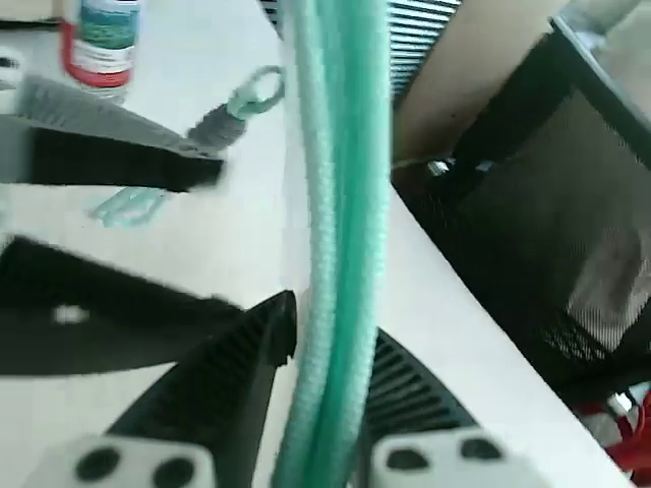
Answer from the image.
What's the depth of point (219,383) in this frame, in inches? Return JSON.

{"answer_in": 3.7}

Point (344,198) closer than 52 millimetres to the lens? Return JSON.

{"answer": false}

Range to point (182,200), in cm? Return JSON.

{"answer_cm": 41.3}

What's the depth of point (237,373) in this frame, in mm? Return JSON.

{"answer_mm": 98}

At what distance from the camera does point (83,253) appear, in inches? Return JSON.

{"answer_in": 13.8}

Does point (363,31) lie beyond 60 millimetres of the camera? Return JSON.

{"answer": true}

